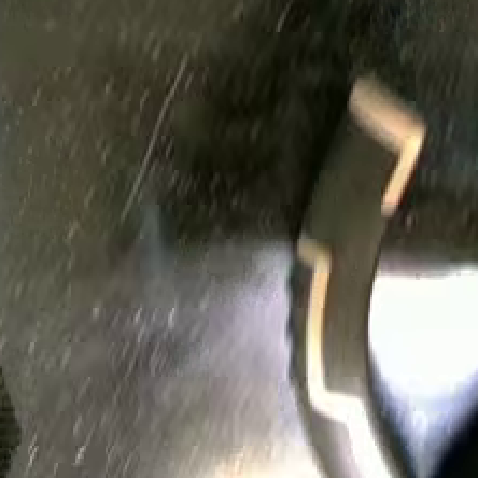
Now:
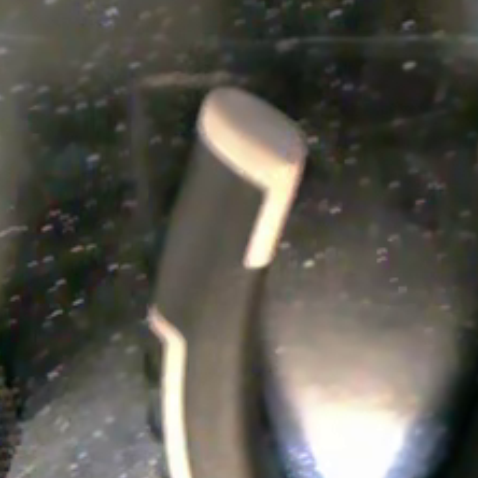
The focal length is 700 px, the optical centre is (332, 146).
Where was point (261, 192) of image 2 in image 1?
[397, 152]
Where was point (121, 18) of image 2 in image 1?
[286, 28]
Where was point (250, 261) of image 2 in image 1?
[384, 208]
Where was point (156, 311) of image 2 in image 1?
[308, 241]
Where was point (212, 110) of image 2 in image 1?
[361, 93]
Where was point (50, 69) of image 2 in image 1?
[231, 62]
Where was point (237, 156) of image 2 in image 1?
[381, 126]
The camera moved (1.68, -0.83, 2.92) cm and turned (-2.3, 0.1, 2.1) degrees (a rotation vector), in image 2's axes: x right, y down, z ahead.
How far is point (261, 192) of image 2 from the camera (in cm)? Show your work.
Same point in image 1: (397, 152)
Lens distortion: small
Without the rotation = (397, 152) rotated by (2.3, -0.1, -2.1) degrees = (395, 122)
Disparity in x = 395 - 261 = 134 px
Pixels from centre = 395 - 332 = 63 px
Depth = (focal length * move right - pixels from centre * move ahead) / disparity = (700 * 1.68 - 63 * 2.92) / 134 = (1176 - 183.96) / 134 = 992.04 / 134 = 7.4 cm
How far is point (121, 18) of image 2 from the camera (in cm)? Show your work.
Same point in image 1: (286, 28)
Lens distortion: small
Without the rotation = (286, 28) rotated by (2.3, -0.1, -2.1) degrees = (280, 1)
Disparity in x = 280 - 121 = 159 px
Pixels from centre = 280 - 332 = -52 px
Depth = (focal length * move right - pixels from centre * move ahead) / disparity = (700 * 1.68 - (-52) * 2.92) / 159 = (1176 - (-151.84)) / 159 = 1327.84 / 159 = 8.4 cm
